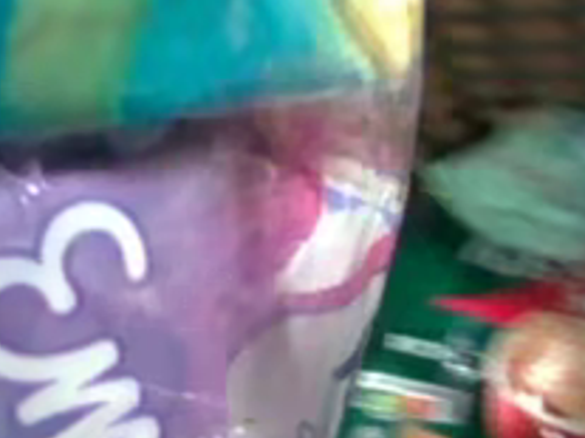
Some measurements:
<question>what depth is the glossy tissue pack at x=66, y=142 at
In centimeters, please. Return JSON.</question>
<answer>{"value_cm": 5.5}</answer>
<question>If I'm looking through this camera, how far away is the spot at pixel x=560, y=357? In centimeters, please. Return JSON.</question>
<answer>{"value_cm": 41.2}</answer>
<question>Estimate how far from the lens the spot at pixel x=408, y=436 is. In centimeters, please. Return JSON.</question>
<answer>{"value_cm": 42.1}</answer>
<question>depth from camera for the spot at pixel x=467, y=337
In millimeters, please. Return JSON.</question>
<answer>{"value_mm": 431}</answer>
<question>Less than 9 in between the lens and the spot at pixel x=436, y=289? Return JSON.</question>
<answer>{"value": false}</answer>
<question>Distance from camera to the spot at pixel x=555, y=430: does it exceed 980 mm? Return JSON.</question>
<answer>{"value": false}</answer>
